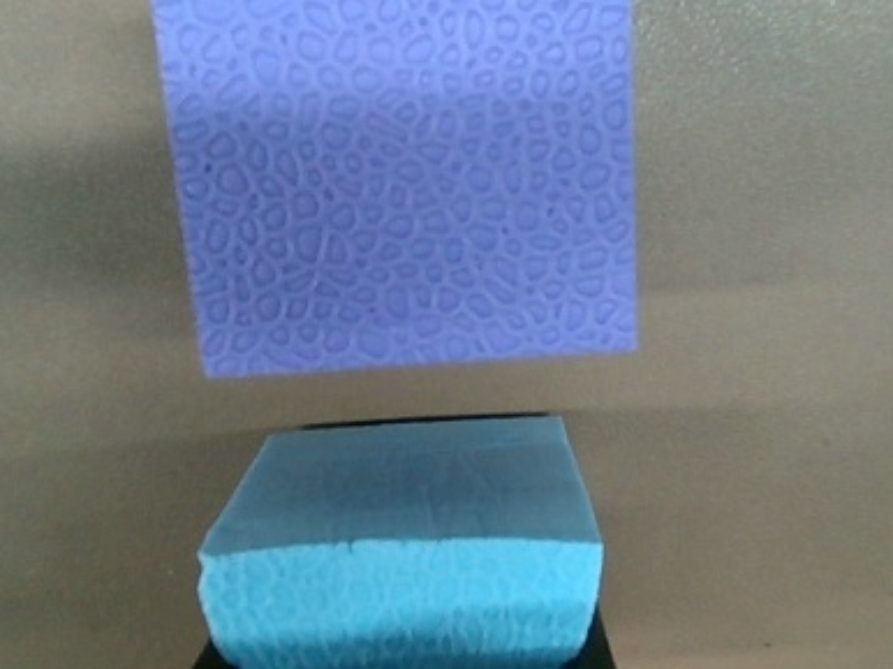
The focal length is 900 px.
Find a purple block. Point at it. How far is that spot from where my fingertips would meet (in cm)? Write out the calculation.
Where the fingertips would meet: pixel (416, 642), depth: about 16.4 cm
Purple block: pixel (401, 79), depth: about 10.8 cm
Forward = object depth - fingertip depth = 10.8 - 16.4 = -5.6 cm
Right of the fingertips: about 0.2 cm
Down from the fingertips: about -8.8 cm
Total distance = sqrt(forward^2 + right^2 + down^2) = sqrt((-5.6)^2 + 0.2^2 + (-8.8)^2) = 10.4 cm
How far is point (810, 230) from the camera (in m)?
0.178
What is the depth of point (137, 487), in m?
0.193
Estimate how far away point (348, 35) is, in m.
0.107
